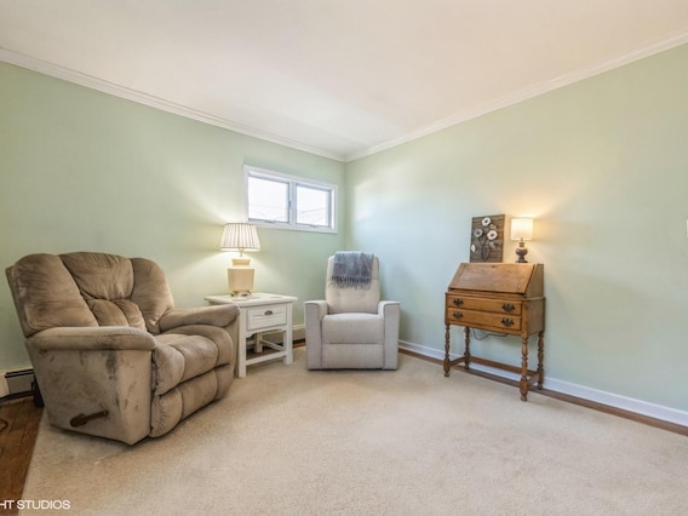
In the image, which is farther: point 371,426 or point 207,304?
point 207,304

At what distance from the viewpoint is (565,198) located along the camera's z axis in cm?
248

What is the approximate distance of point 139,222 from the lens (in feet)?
9.57

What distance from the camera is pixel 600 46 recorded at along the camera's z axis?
2.09 metres

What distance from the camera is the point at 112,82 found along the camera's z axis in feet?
8.91

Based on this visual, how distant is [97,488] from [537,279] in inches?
111

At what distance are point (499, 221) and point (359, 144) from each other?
1894mm

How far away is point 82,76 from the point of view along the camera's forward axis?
2615 millimetres

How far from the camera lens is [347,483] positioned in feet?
4.83

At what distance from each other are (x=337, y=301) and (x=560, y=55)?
2614 mm

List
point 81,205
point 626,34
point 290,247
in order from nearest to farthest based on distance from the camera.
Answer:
point 626,34, point 81,205, point 290,247

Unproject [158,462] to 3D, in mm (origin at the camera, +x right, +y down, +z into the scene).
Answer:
(-878, 968, 1649)

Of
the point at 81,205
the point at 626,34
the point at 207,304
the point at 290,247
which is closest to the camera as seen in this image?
the point at 626,34

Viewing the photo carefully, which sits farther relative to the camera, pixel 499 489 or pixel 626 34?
pixel 626 34

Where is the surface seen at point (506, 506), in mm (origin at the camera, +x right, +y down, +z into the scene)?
(649, 987, 1322)

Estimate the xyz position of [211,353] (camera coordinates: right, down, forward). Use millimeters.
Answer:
(-832, 599, 2179)

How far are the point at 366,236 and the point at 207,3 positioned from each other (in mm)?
2716

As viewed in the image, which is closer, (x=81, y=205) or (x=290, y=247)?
(x=81, y=205)

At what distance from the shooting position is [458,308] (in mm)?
2714

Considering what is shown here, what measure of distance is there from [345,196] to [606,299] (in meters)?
2.97

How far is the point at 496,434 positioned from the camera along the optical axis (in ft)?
6.18

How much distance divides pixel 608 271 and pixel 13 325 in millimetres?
4115

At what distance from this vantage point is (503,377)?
2.77 metres
